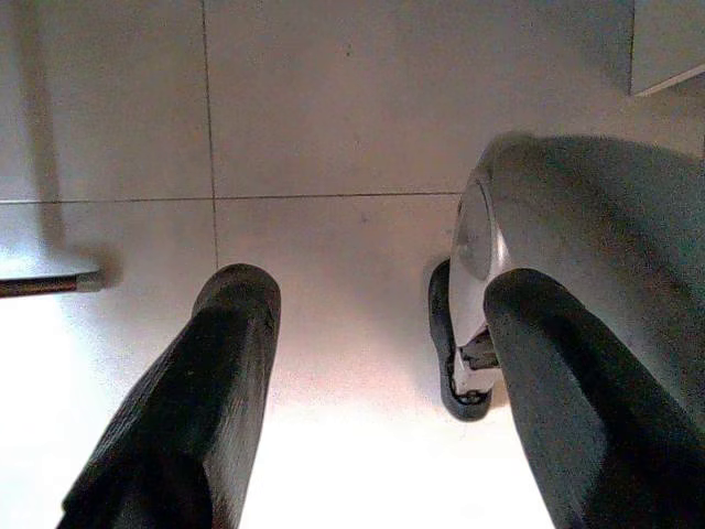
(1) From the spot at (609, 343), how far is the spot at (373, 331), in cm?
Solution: 49.2 cm
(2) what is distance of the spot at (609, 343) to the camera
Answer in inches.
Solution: 2.8 in
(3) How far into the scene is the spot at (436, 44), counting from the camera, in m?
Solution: 0.527 m
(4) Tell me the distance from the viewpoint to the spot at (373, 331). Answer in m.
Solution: 0.557 m
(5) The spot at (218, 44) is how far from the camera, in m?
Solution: 0.538 m
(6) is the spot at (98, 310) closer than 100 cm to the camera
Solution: yes
